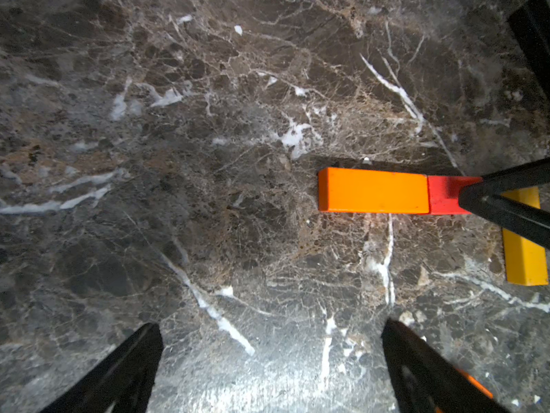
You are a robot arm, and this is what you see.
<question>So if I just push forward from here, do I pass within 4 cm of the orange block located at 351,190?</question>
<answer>nope</answer>
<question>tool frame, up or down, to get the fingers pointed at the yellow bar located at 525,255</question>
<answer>Shift down.</answer>
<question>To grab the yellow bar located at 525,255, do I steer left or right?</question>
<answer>The answer is right.</answer>
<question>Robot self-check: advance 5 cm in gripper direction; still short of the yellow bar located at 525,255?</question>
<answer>yep</answer>
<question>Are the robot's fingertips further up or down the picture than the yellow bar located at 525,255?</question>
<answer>In the picture, the robot's fingertips appear further down.</answer>
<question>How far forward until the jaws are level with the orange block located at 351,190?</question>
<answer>8.8 cm from the fingertips.</answer>
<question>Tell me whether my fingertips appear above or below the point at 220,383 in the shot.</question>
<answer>The fingertips appear above the point at 220,383 in the shot.</answer>
